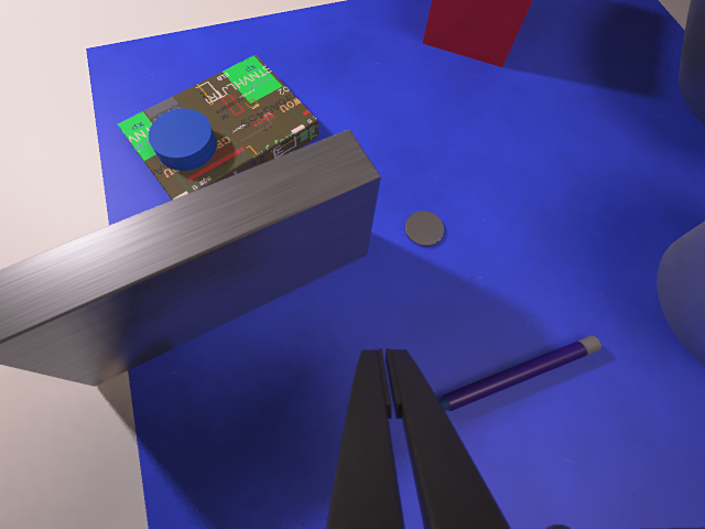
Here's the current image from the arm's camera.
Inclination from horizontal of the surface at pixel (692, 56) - 60°
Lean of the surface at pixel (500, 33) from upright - 0°
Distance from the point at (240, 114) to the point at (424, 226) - 121 millimeters
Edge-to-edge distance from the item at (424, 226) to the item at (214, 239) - 25 millimeters
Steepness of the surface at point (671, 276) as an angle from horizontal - 87°
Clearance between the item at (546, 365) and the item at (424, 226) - 72 millimeters
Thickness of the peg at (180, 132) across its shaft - 32 millimeters
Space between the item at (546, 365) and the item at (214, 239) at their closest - 79 millimeters
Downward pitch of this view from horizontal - 67°
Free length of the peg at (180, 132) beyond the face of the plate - 11 millimeters
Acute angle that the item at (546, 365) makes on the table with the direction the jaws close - 20°
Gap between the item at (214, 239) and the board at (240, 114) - 41 millimeters
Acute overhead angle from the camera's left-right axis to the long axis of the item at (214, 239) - 29°
